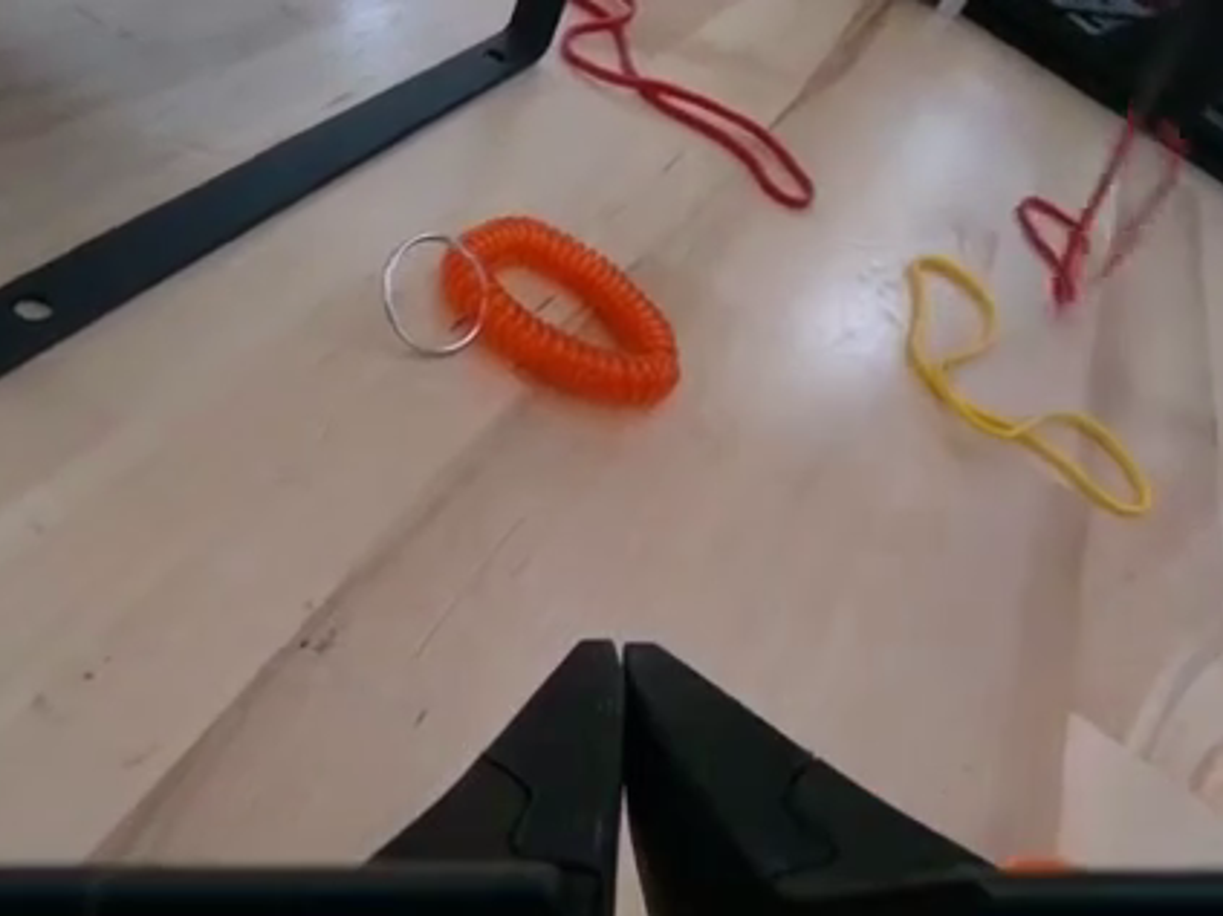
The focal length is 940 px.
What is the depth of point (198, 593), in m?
0.148
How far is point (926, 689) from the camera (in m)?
0.193
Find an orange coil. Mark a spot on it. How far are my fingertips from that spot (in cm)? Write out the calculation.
Where the fingertips would meet: pixel (626, 692), depth ~ 11.0 cm
Orange coil: pixel (620, 377), depth ~ 20.5 cm
Ahead = object depth - fingertip depth = 20.5 - 11.0 = 9.5 cm
Right of the fingertips ~ 0.7 cm
Down from the fingertips ~ -5.2 cm
Distance = sqrt(ahead**2 + right**2 + down**2) = sqrt(9.5**2 + 0.7**2 + (-5.2)**2) = 10.9 cm
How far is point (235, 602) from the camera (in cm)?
14.9
